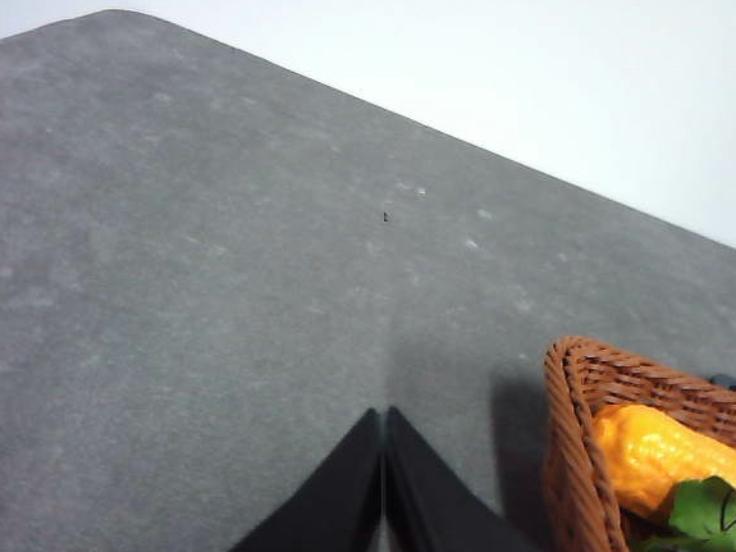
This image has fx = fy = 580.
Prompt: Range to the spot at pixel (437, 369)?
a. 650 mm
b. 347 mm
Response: b

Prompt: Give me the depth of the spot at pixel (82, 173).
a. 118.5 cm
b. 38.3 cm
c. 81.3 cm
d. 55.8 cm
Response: b

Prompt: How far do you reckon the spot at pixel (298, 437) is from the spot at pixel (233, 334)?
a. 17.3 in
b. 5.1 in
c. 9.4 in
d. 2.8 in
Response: d

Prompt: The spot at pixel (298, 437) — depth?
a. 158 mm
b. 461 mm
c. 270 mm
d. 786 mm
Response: c

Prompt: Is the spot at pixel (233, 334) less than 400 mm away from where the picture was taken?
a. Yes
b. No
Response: a

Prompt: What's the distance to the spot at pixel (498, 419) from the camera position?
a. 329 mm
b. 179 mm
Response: a

